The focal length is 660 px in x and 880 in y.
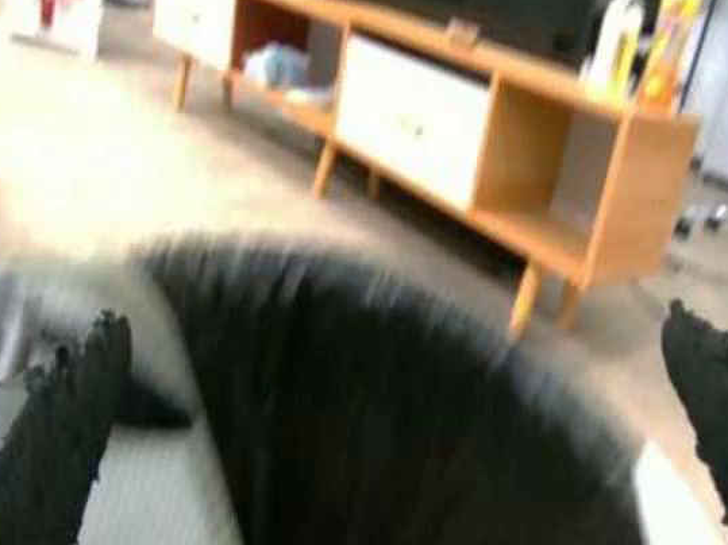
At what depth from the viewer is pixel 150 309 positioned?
22.1 cm

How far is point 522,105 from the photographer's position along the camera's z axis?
4.569 feet

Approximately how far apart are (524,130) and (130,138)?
106.5 centimetres

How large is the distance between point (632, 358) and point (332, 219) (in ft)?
2.438

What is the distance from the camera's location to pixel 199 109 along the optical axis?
2.259m

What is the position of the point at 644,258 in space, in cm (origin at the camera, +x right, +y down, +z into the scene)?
(55.9, -2.0, 132.9)

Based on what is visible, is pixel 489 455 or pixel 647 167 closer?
pixel 489 455

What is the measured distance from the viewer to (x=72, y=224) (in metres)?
1.289

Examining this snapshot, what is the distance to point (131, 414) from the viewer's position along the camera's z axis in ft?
0.688

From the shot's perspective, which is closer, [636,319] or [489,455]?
[489,455]

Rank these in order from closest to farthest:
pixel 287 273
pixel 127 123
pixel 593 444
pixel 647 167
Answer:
pixel 593 444, pixel 287 273, pixel 647 167, pixel 127 123

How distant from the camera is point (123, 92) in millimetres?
2229

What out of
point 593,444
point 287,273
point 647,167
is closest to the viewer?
point 593,444

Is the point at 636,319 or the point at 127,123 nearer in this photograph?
the point at 636,319

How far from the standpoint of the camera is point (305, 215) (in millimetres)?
1651

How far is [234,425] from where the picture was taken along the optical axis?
0.230 m

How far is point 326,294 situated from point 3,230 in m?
1.180

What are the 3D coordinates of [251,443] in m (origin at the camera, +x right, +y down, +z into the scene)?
(-0.040, 0.045, 0.230)

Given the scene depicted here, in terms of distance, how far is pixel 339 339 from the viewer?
0.729 ft

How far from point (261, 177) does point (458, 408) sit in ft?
5.426

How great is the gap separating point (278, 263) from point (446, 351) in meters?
0.063

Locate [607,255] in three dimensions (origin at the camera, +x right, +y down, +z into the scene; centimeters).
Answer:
(44.2, -2.2, 121.5)

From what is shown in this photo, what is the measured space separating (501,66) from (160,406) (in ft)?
3.943
